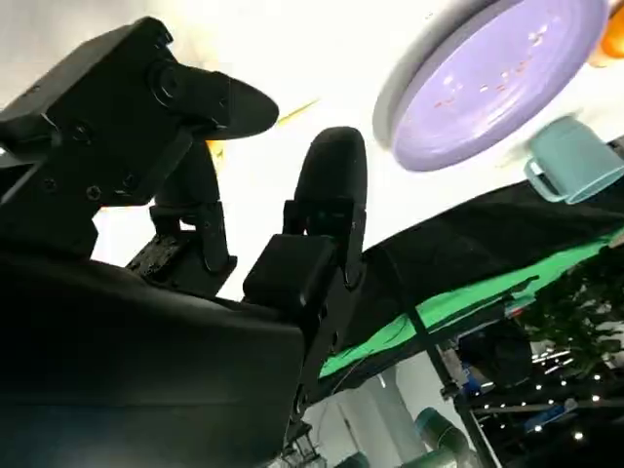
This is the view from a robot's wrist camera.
**Let me know the depth of point 264,155. Answer in centimetres. A rough figure will do.**
about 31 centimeters

**Find which of the lilac plate seen at 546,58 and point 345,444 lies farther from the camera.**
point 345,444

**Work out how far point 558,428 is from the camera's viewpoint. Answer in centimetres. A rough figure will do.**
about 510 centimeters

